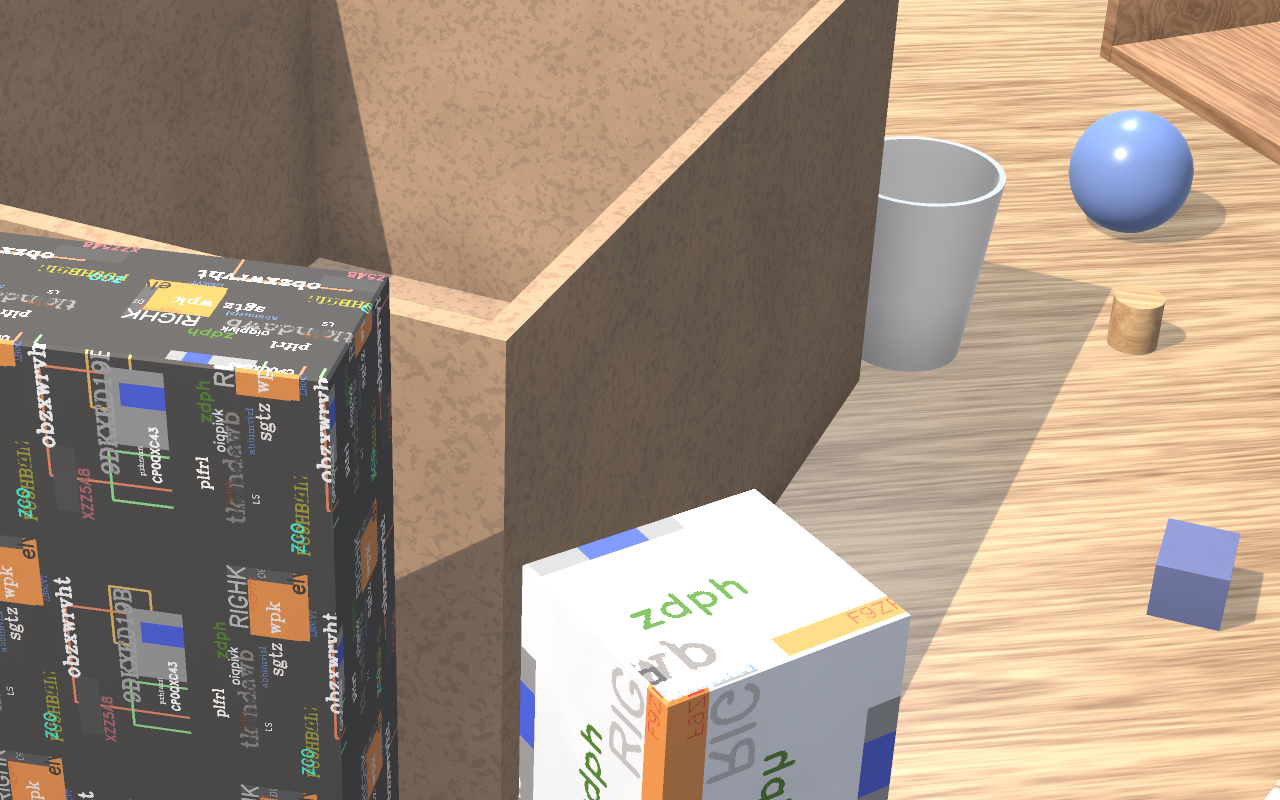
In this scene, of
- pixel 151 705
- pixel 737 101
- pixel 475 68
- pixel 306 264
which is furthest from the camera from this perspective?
pixel 306 264

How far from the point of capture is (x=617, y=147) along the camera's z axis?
1.05 m

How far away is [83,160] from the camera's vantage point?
0.94 m

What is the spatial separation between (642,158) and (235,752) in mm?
495

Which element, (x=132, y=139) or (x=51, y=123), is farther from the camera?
(x=132, y=139)

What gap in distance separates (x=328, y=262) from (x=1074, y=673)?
0.47 meters

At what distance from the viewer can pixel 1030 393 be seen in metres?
1.07

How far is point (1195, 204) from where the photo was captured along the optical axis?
49.70 inches

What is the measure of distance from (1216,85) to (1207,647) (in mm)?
589

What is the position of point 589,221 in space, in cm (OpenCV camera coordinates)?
(-2.4, -8.7, 108.0)

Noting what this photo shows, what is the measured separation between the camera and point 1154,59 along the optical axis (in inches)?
56.05

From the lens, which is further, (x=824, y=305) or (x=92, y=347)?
(x=824, y=305)

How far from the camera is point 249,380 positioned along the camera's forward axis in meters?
0.56

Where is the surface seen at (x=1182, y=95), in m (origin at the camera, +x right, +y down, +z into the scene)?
(0.337, -0.189, 1.385)

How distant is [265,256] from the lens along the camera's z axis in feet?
3.61

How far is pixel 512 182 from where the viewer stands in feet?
3.57

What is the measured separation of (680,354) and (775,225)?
101mm

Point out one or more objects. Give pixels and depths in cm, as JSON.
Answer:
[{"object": "cup", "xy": [927, 250], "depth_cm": 103.9}, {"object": "ball", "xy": [1131, 171], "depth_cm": 118.4}]
